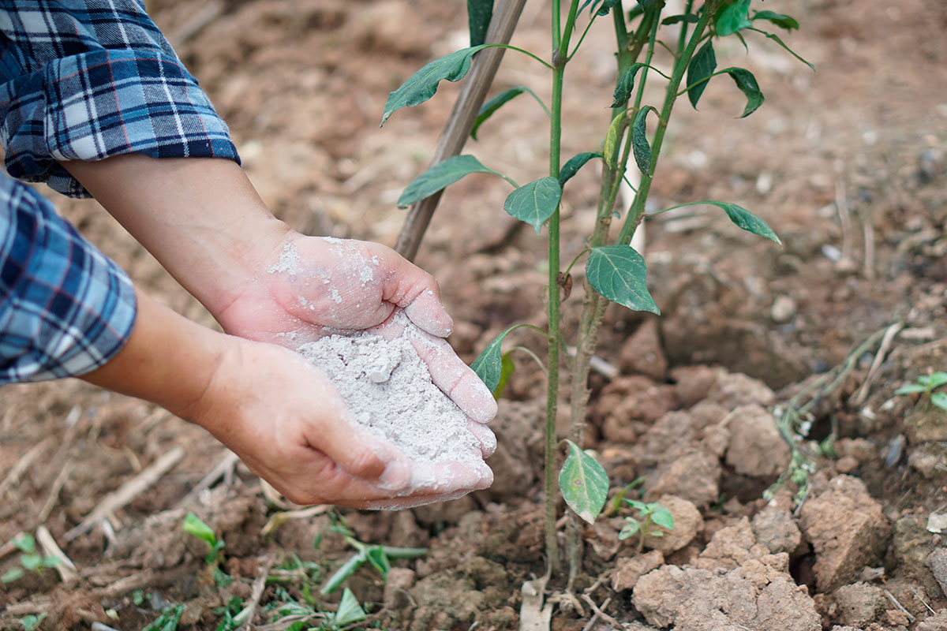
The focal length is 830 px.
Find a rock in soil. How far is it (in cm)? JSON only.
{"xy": [844, 531], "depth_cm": 44.3}
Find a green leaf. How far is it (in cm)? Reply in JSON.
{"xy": [441, 178], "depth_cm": 43.2}
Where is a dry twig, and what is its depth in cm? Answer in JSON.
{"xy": [127, 492], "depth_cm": 58.5}
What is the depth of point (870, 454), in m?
0.502
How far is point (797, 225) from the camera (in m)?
0.672
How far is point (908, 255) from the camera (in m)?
0.626
